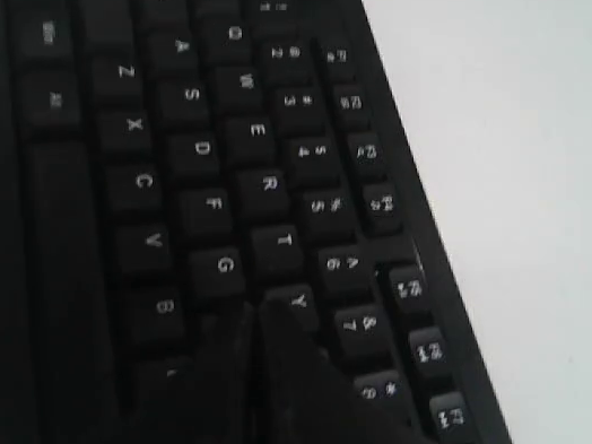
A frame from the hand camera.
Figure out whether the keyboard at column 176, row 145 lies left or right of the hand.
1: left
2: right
1
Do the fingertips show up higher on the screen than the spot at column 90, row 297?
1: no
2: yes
1
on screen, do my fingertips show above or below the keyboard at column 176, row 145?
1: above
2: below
2
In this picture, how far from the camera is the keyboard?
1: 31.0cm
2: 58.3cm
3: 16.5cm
3
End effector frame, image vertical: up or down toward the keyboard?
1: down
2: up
2
